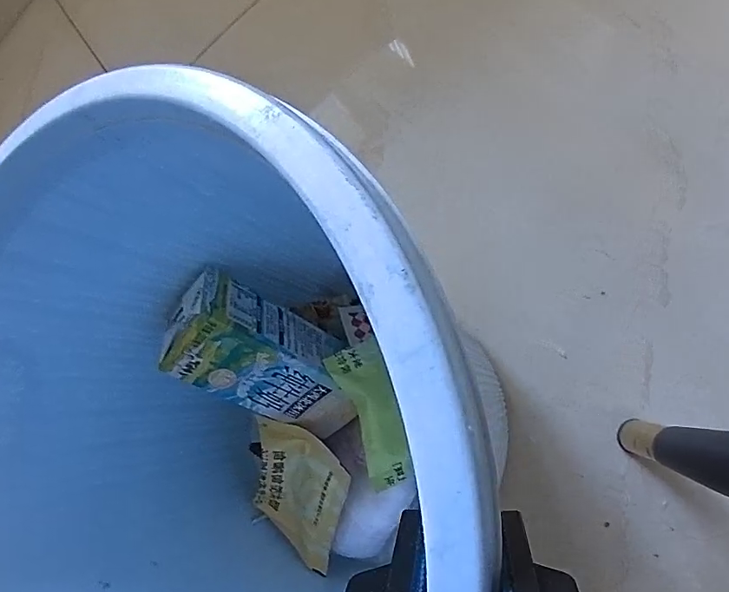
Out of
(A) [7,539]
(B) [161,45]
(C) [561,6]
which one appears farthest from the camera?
(B) [161,45]

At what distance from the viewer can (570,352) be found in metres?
0.334

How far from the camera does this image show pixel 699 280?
31.4 cm

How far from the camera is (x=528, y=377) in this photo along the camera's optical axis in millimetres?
340

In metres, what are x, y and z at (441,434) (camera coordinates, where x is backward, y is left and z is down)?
(-0.087, -0.013, 0.023)

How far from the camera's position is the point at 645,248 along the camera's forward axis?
1.081 ft

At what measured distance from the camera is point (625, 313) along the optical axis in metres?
0.327

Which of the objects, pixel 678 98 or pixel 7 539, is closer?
pixel 7 539

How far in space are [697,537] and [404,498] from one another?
0.206 metres

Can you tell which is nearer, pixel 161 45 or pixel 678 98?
pixel 678 98

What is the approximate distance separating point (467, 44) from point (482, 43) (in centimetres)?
1.2

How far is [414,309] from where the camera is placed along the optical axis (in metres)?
0.091

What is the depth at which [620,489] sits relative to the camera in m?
0.306

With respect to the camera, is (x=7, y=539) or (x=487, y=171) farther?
(x=487, y=171)

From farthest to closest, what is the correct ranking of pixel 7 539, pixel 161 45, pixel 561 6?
1. pixel 161 45
2. pixel 561 6
3. pixel 7 539

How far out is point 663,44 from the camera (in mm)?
346

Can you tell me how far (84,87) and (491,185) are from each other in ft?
0.961

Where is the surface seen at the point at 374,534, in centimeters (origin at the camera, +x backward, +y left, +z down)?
(-28.1, -0.3, 13.3)

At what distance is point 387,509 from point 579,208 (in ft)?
0.777

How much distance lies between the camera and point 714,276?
0.311 metres

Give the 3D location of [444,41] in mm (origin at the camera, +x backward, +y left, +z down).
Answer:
(-401, -57, -211)

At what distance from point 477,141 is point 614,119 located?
0.104m

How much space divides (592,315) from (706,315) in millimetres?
82
